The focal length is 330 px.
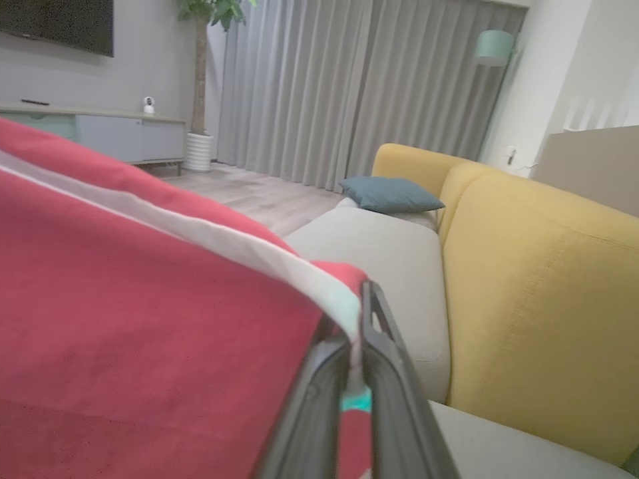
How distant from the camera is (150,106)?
3.024 metres

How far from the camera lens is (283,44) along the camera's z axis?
145.60 inches

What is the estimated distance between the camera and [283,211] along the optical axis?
2699mm

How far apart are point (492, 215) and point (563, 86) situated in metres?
1.155

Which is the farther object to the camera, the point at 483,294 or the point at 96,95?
the point at 96,95

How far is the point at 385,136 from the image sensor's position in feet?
11.927

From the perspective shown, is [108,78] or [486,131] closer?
[108,78]

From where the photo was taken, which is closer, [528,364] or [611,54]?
[528,364]

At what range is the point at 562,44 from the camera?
1617 millimetres

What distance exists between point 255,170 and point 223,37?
1.415m

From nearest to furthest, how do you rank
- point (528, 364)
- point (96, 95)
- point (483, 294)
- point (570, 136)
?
point (528, 364), point (483, 294), point (570, 136), point (96, 95)

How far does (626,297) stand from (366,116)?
3530mm

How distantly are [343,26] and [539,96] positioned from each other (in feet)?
7.773

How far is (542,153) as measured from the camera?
1505 mm

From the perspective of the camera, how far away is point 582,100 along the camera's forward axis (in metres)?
1.416

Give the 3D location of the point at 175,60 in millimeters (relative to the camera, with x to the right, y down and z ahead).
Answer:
(-1301, -1621, 3222)

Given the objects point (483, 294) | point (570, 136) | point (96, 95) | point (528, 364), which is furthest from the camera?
point (96, 95)

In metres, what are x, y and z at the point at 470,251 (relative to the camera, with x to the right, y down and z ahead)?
(0.415, 0.031, 0.865)

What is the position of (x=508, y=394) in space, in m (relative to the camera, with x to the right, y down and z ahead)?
(0.321, 0.263, 0.507)

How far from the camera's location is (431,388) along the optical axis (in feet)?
2.005

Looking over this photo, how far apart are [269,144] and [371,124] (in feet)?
4.006

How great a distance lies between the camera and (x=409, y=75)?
3409 millimetres

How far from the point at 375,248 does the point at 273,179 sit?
9.772 ft
